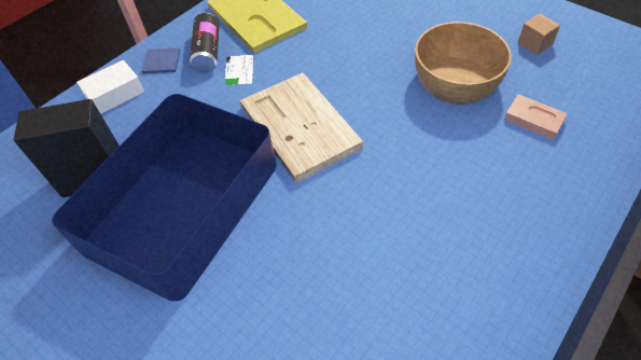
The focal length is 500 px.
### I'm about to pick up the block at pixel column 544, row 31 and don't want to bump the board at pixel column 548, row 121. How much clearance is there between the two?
about 14.7 cm

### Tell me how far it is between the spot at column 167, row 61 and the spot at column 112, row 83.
about 12.7 cm

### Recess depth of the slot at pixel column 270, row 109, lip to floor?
about 0.6 cm

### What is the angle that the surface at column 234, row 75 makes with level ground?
about 0 degrees

